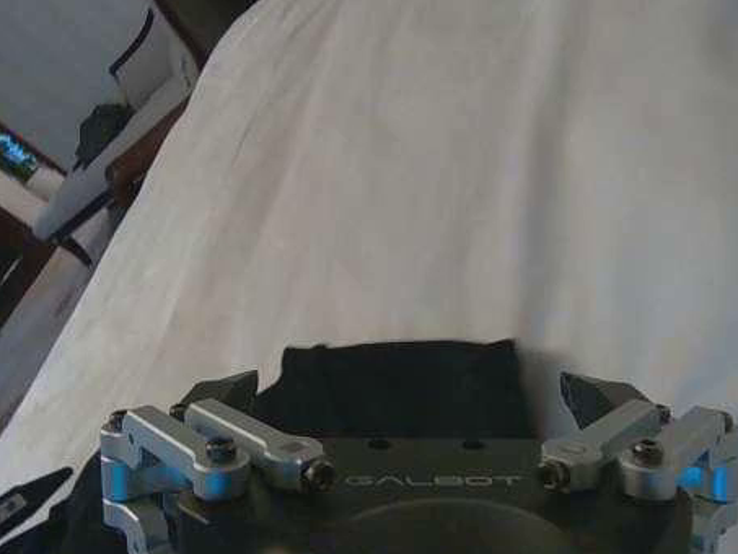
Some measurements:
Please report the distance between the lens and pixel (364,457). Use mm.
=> 141 millimetres
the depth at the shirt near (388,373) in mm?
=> 324 millimetres
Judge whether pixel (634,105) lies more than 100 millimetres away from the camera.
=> yes
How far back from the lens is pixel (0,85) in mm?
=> 3815 millimetres
